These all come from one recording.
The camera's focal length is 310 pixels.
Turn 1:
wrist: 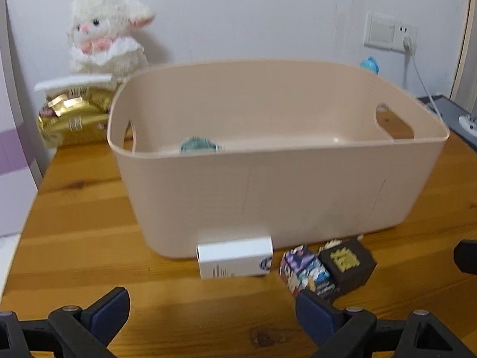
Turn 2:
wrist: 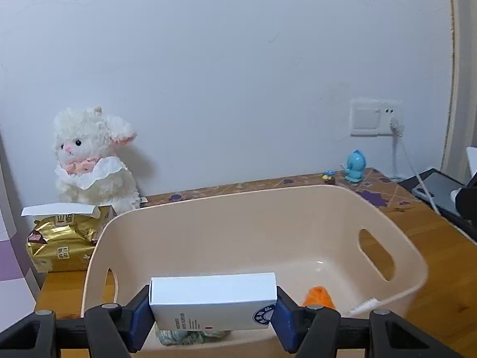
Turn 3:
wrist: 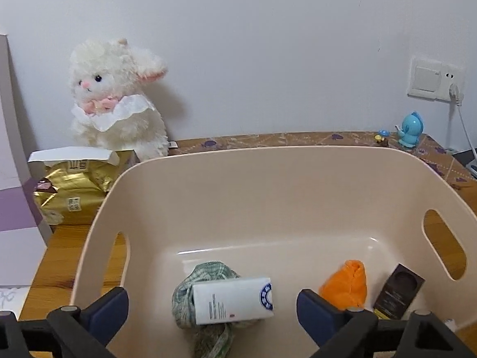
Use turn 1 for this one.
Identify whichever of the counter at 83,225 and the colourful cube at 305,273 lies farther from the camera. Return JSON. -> {"estimate": "counter"}
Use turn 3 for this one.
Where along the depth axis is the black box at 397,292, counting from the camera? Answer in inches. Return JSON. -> {"estimate_in": 8.6}
